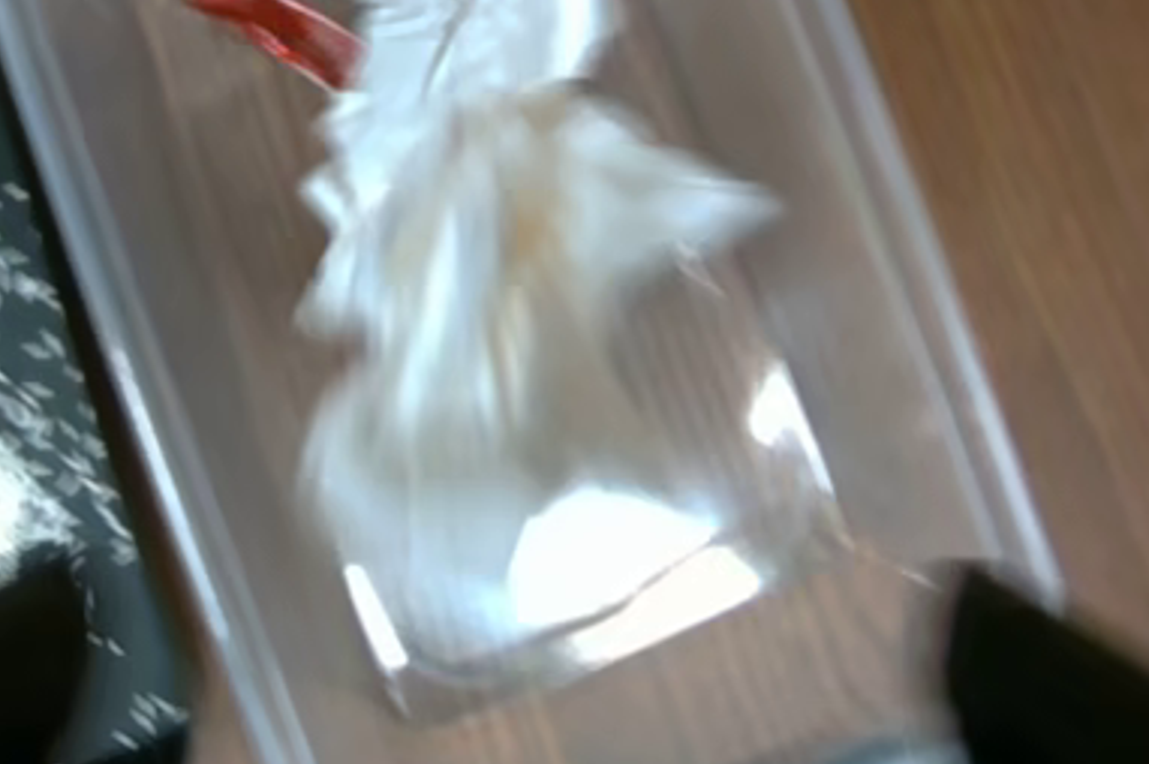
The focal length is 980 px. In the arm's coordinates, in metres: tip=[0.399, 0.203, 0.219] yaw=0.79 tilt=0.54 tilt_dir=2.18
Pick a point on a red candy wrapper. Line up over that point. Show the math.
Red candy wrapper: at (299, 37)
Spot straight below the gripper: (448, 416)
Offset right in the picture ≈ -0.050 m
Offset up in the picture ≈ 0.120 m
Picture right, in the arm's axes = (cos(yaw), sin(yaw)) = (cos(0.79), sin(0.79)) = (0.704, 0.710)
Picture up, in the arm's axes = (-sin(yaw), cos(yaw)) = (-0.710, 0.704)
Move = offset right × picture right + offset up × picture up = -0.050 × (0.704, 0.710) + 0.120 × (-0.710, 0.704) = (-0.120, 0.049) m
Target = tip + move = (0.399, 0.203) + (-0.120, 0.049) = (0.279, 0.252) m
Length of the move = √((-0.120)² + 0.049²) = 0.130 m
Lined up before moving (within 0.02 m)? 0.130 ≥ 0.02, so no
